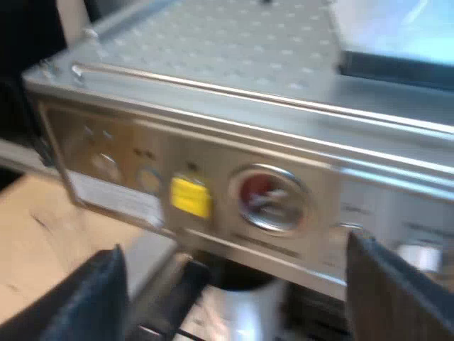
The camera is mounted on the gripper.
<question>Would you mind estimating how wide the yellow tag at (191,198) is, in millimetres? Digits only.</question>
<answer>23</answer>
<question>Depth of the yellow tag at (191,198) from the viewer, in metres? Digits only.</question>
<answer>0.238</answer>
